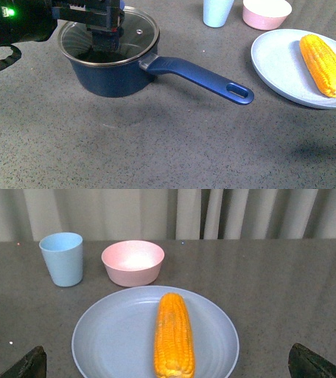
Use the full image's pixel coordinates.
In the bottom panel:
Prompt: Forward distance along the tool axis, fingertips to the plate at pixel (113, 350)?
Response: About 0.232 m.

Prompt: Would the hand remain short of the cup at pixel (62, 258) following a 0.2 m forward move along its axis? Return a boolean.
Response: True

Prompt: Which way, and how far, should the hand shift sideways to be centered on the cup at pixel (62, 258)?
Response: Should be 0.146 m left.

